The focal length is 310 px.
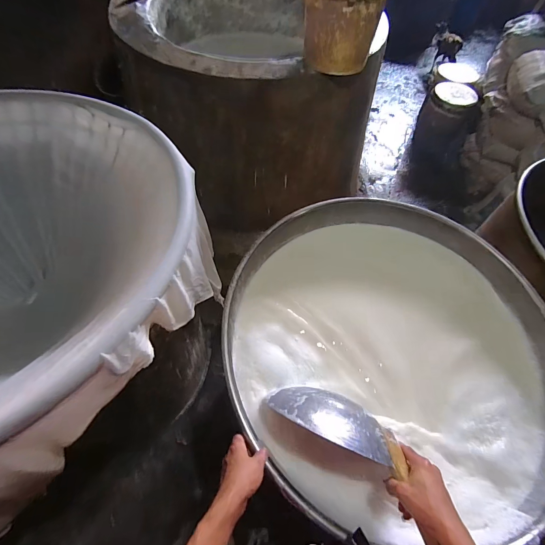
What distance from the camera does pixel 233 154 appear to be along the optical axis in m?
1.328

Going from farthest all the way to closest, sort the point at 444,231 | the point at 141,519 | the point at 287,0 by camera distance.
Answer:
the point at 287,0, the point at 141,519, the point at 444,231

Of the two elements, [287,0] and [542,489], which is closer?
[542,489]

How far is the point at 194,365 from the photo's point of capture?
4.073 feet

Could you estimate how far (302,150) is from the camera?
133.1 centimetres

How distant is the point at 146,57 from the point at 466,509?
1629 mm

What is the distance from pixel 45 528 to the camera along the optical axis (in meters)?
1.095

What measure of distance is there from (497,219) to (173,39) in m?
1.870

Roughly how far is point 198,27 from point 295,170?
1265 mm

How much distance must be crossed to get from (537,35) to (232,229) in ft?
7.324

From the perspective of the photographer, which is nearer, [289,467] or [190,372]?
[289,467]

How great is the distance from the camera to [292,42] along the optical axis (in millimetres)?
1979

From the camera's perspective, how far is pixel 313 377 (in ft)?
2.396

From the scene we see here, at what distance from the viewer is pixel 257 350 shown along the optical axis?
2.458ft

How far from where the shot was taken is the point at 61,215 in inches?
37.68

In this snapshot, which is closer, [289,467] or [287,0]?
[289,467]

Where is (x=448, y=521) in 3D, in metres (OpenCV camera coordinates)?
(0.241, 0.340, 0.438)

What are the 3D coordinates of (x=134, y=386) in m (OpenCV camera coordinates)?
(-0.516, 0.429, 1.221)

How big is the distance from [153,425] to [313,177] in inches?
48.92

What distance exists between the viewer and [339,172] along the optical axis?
1.531 m

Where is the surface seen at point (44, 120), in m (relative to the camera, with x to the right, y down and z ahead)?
(-0.643, -0.429, 0.885)

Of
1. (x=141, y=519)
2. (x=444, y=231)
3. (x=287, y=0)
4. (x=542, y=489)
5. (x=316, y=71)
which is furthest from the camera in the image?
(x=287, y=0)

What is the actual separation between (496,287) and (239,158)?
1051 millimetres
